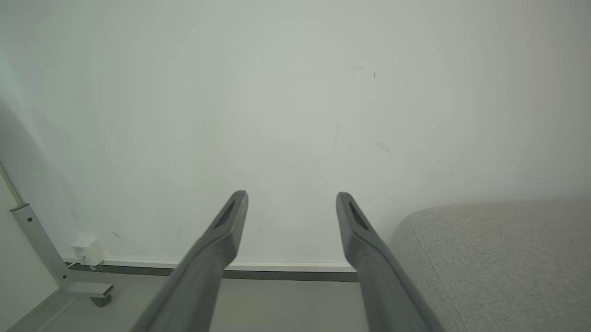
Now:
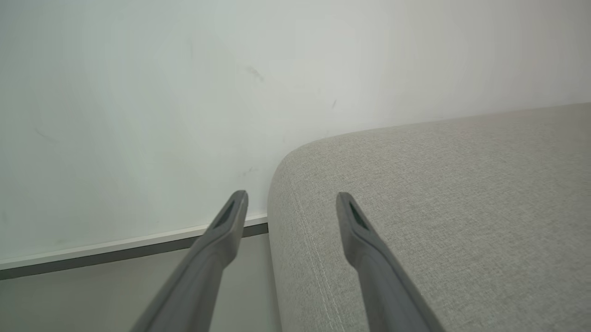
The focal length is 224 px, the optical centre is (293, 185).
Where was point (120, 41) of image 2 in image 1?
[292, 127]
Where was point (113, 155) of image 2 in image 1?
[268, 200]
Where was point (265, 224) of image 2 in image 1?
hidden
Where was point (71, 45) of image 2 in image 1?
[261, 129]
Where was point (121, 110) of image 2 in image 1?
[281, 170]
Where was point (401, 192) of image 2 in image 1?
[536, 269]
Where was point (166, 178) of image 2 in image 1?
[299, 220]
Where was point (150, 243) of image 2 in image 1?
[275, 270]
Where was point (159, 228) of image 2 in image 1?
[284, 259]
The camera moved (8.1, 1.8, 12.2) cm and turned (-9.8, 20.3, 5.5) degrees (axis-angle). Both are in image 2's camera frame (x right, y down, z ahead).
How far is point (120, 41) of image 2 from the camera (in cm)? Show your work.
Same point in image 1: (292, 127)
Lens distortion: too large to triangulate
Estimated depth ≈ 36.3 cm
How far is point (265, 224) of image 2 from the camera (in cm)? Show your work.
Same point in image 1: hidden, so can't triangulate
Estimated depth ≈ 64.3 cm
